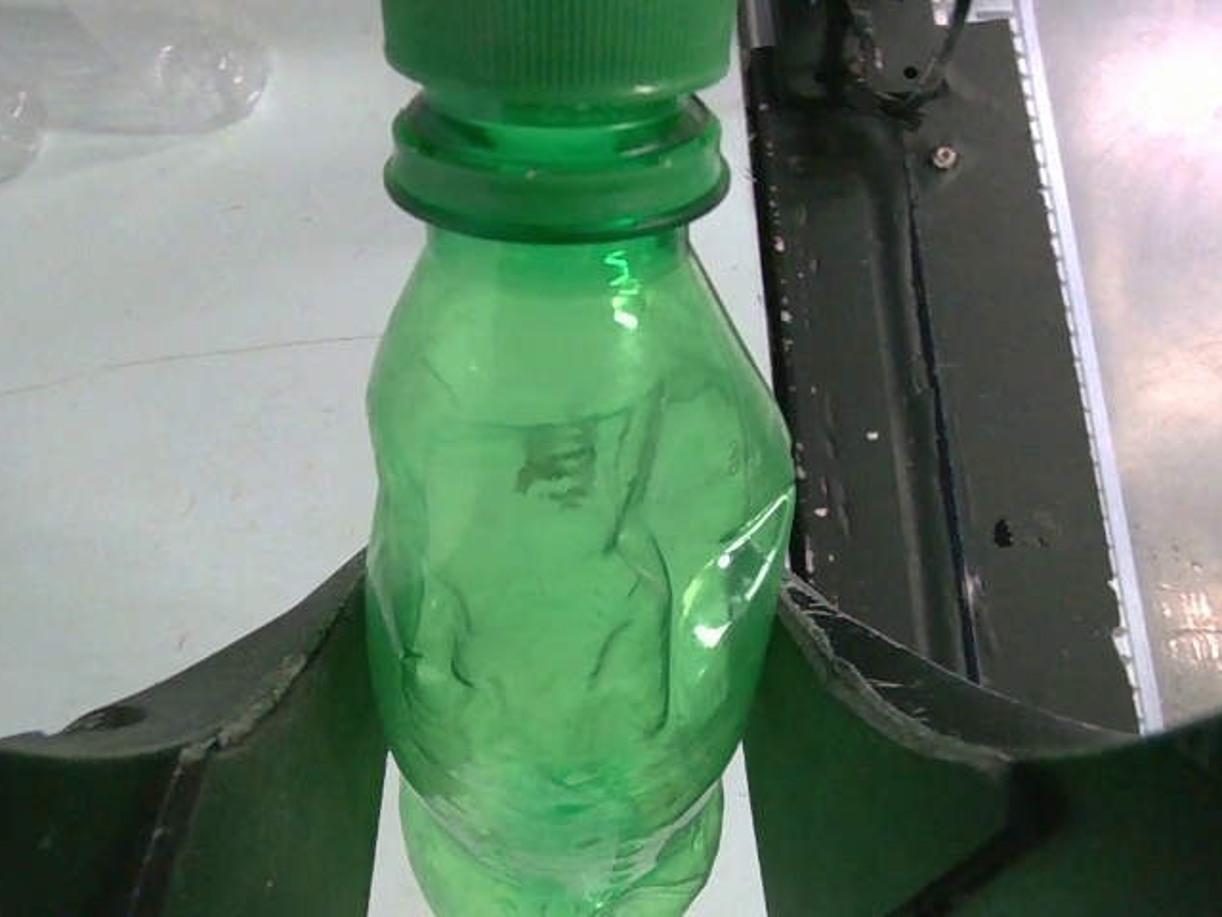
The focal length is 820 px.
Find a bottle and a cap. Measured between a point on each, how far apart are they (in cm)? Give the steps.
Bottle: at (585, 467), depth ~ 7.8 cm
Cap: at (545, 52), depth ~ 6.1 cm
Gap in the image plane ~ 3.1 cm
Depth gap = 7.8 - 6.1 = 1.7 cm
Straight-line distance = sqrt(gap in the image plane**2 + depth gap**2) = sqrt(3.1**2 + 1.7**2) = 3.5 cm
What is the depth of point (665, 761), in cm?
9.7
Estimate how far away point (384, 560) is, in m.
0.093
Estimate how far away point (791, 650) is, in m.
0.098
